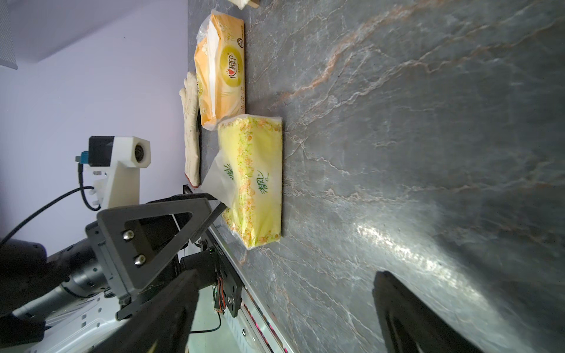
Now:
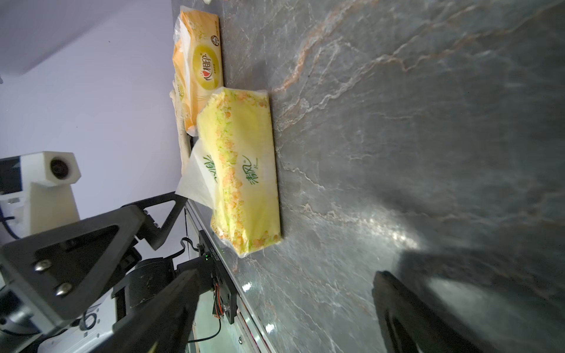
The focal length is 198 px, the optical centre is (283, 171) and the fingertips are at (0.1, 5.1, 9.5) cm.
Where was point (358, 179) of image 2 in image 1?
[382, 162]
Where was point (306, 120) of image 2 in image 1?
[333, 114]
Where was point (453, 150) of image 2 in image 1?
[468, 134]
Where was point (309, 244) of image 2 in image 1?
[330, 225]
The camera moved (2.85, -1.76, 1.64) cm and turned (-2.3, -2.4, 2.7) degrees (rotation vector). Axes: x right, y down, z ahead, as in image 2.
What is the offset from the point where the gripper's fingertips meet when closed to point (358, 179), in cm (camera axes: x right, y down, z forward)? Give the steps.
Same point in image 1: (382, 162)
Lens distortion: small
With the camera's turn undone = (382, 162) rotated by (2.3, 2.4, -2.7) degrees = (392, 149)
Parallax in x = 392 - 358 = 34 px
Pixels from centre = 392 - 283 = 109 px
Depth = (focal length * move right - pixels from centre * move ahead) / parallax = (198 * 2.85 - 109 * 1.64) / 34 = (564.3 - 178.76) / 34 = 385.54 / 34 = 11.3 cm
Right of the camera = (x - centre x) * depth / focal length = (358 - 283) * 11.3 / 198 = 4.3 cm
Down from the camera = (y - centre y) * depth / focal length = (179 - 171) * 11.3 / 198 = 0.5 cm
From the fingertips = (right, down, depth) - fingertips = (4.3, 0.5, 11.3) - (0.1, 5.1, 9.5) = (4.2, -4.6, 1.8) cm
If I closed now, would that point be between the fingertips? no
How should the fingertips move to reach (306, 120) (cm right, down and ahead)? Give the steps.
Same point in image 1: (333, 114)
Lens distortion: small
With the camera's turn undone = (333, 114) rotated by (2.3, 2.4, -2.7) degrees = (340, 102)
Parallax in x = 340 - 306 = 34 px
Pixels from centre = 340 - 283 = 57 px
Depth = (focal length * move right - pixels from centre * move ahead) / parallax = (198 * 2.85 - 57 * 1.64) / 34 = (564.3 - 93.48) / 34 = 470.82 / 34 = 13.8 cm
Right of the camera ≈ 1.6 cm
Down from the camera ≈ -3.3 cm
From the fingertips = (right, down, depth) - fingertips = (1.6, -3.3, 13.8) - (0.1, 5.1, 9.5) = (1.5, -8.4, 4.3) cm
If I closed now, would that point be between the fingertips? no
